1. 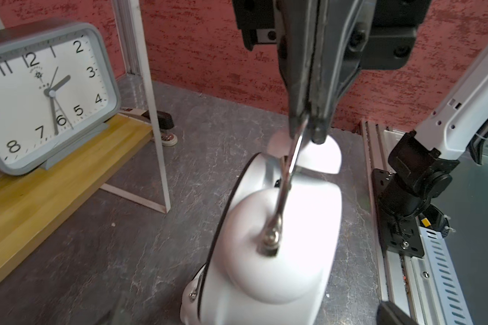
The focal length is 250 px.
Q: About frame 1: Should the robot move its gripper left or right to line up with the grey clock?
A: Left
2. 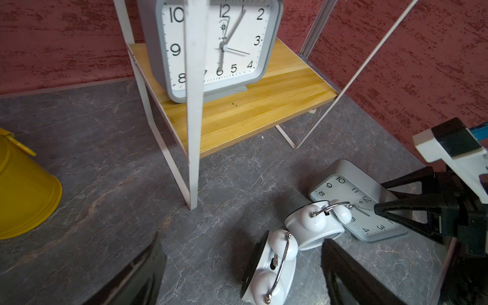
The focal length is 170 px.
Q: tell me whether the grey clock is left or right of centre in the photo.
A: Right
